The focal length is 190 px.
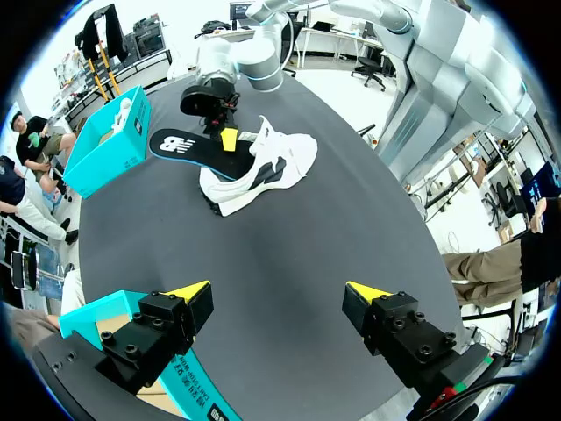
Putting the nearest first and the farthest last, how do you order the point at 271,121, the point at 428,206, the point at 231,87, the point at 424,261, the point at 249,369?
1. the point at 249,369
2. the point at 231,87
3. the point at 424,261
4. the point at 271,121
5. the point at 428,206

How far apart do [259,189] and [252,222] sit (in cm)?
7.0

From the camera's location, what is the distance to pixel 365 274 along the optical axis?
0.35 m

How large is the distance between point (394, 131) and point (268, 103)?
0.54 metres

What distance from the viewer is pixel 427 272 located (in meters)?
0.35

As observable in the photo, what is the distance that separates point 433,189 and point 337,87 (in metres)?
1.84

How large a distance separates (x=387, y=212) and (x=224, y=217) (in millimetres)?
395

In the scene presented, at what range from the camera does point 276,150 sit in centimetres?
35.0

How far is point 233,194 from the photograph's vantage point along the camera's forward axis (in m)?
0.34

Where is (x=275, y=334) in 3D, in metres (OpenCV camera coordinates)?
(-0.006, 0.223, 0.294)

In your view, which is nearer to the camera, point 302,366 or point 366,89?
point 302,366

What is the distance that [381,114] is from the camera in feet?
6.17

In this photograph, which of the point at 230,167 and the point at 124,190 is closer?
the point at 230,167

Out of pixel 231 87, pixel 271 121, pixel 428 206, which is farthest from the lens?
pixel 428 206

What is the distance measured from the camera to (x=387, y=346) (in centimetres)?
5.3

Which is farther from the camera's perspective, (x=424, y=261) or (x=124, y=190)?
(x=124, y=190)

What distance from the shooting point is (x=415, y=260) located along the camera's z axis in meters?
0.37

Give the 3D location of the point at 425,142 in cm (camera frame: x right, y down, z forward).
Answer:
(60.2, -29.7, 54.0)

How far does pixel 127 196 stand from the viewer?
1.269 ft

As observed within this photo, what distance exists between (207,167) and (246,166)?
81 mm

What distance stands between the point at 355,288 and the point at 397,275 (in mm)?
357

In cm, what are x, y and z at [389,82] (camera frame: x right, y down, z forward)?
(231.6, -276.6, 261.5)

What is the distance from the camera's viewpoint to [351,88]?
83.81 inches
